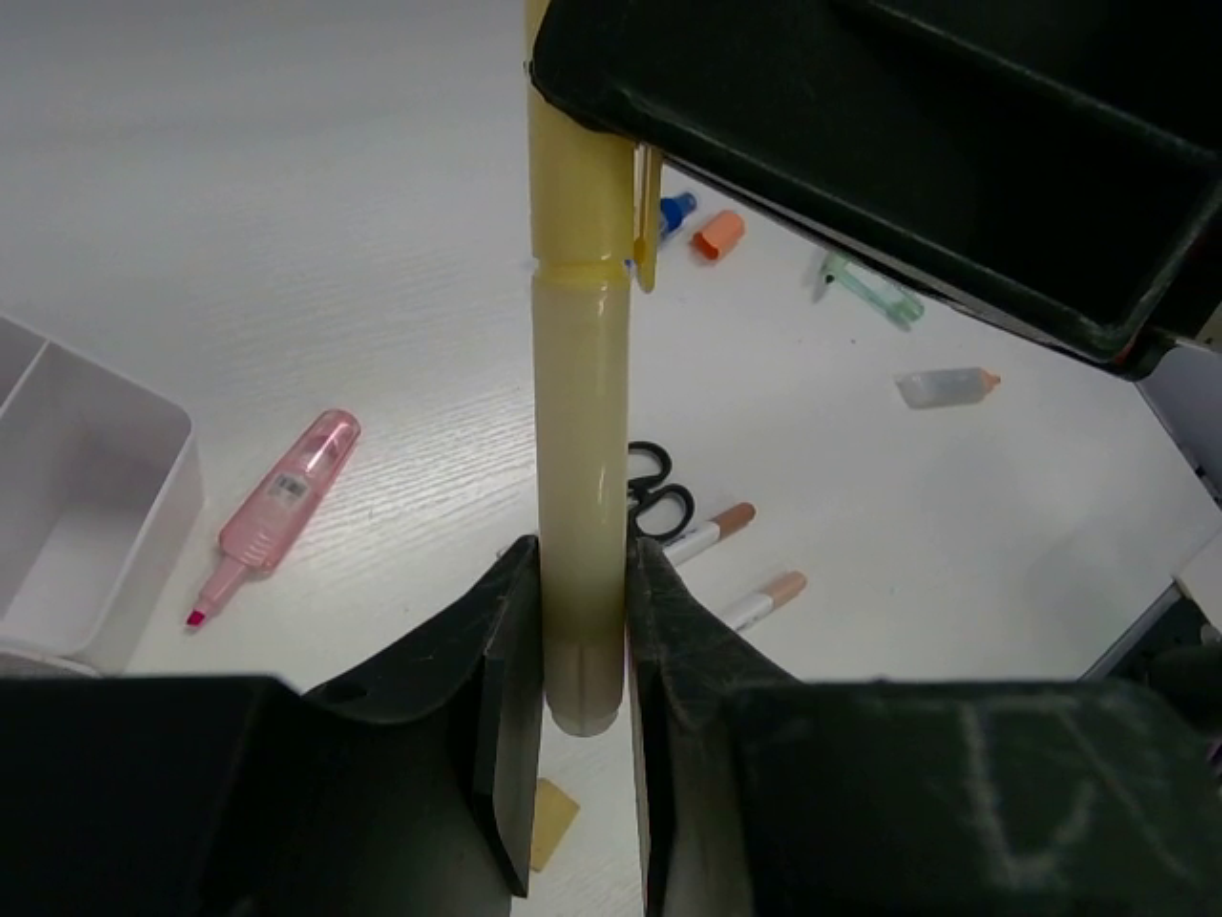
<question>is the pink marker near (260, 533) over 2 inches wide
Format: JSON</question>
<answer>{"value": false}</answer>
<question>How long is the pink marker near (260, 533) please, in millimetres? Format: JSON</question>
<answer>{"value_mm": 115}</answer>
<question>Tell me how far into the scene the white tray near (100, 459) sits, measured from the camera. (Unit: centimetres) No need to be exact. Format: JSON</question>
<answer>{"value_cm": 31}</answer>
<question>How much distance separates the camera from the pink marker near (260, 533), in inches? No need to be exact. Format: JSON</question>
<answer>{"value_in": 13}</answer>
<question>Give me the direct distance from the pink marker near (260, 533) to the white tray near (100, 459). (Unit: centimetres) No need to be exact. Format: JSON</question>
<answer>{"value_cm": 7}</answer>
